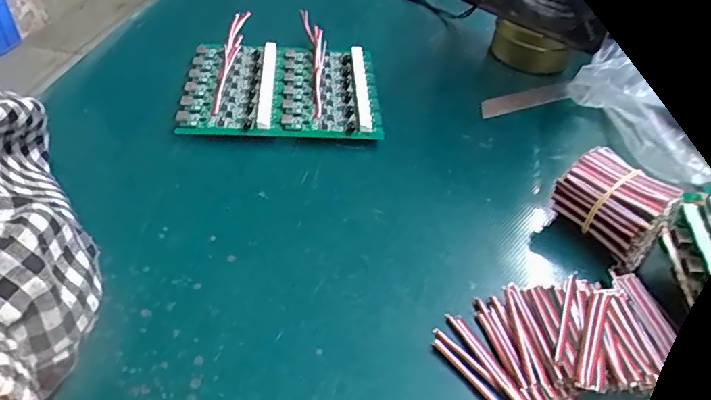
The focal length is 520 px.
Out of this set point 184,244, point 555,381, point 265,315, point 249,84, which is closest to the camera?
point 555,381

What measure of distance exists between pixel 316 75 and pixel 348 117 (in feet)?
0.147

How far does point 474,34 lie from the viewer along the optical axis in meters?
0.430

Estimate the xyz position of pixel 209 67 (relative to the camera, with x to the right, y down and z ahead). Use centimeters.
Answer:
(-10.2, -9.2, 36.4)

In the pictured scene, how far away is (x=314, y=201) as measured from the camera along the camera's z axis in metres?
0.293

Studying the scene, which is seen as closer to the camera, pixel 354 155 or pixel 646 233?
pixel 646 233

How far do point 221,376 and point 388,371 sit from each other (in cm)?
7.0

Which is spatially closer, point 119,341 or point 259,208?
point 119,341

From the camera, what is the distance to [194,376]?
8.44 inches

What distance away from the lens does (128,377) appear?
0.698ft

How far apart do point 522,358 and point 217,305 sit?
136 mm

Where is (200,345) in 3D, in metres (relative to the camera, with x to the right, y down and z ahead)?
(-0.067, 0.063, 0.225)

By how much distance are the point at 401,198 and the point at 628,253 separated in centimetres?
11.8

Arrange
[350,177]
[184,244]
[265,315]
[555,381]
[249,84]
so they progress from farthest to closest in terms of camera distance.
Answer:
[249,84]
[350,177]
[184,244]
[265,315]
[555,381]

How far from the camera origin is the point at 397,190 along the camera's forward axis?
0.300 m

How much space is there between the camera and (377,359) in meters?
0.226

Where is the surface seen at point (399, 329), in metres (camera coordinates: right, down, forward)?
(0.020, 0.059, 0.236)

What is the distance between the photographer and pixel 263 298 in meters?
0.242

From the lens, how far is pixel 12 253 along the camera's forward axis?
16.6 cm

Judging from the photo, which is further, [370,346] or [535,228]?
[535,228]

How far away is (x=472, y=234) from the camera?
27.8 centimetres

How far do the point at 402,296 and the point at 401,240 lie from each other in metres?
0.035
